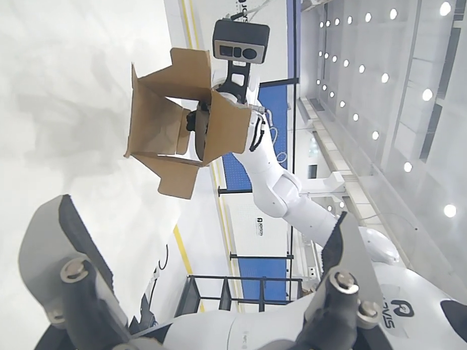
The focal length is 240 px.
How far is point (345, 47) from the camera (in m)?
5.579
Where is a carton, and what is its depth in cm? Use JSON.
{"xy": [159, 134], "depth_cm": 29.6}
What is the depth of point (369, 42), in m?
4.759
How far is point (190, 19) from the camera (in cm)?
259.6
